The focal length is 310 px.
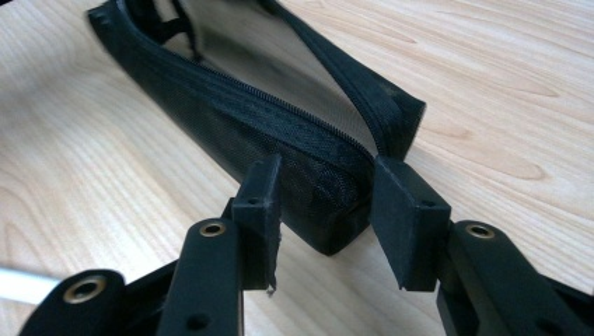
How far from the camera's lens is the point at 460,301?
0.068 m

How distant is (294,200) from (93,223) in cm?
12.4

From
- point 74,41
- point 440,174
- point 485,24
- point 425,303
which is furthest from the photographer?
point 74,41

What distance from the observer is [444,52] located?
222 millimetres

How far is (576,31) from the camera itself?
8.60 inches

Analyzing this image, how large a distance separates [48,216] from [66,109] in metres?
0.096

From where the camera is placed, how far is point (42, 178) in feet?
0.646

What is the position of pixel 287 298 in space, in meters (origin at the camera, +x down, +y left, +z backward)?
(0.060, 0.004, -0.140)

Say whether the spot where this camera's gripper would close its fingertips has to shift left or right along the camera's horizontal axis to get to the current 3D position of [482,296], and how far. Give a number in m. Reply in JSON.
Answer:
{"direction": "right", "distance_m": 0.025}

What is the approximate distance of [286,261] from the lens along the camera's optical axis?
0.491ft

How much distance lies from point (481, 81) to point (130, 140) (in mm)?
240

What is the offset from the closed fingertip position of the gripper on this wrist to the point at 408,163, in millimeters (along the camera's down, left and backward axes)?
(-9, -55, -61)

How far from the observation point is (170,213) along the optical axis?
0.562 feet

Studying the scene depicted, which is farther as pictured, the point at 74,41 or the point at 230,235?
the point at 74,41

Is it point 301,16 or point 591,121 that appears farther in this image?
point 301,16

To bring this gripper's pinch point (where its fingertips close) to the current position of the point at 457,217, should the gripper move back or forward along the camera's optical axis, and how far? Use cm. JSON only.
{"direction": "forward", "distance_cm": 4.0}

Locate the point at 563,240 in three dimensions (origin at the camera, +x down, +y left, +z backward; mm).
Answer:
(34, -124, -141)

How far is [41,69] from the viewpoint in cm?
27.1

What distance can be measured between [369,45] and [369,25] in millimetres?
26

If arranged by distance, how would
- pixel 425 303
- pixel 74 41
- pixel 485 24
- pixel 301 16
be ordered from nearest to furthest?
1. pixel 425 303
2. pixel 485 24
3. pixel 301 16
4. pixel 74 41

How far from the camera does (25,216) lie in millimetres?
181

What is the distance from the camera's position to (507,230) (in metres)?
0.146

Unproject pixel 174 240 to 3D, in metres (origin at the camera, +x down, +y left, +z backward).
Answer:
(0.039, 0.065, -0.162)

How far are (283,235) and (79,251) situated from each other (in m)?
0.113

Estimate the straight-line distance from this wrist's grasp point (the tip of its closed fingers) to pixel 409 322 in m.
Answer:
0.074

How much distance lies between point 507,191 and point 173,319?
0.170 m
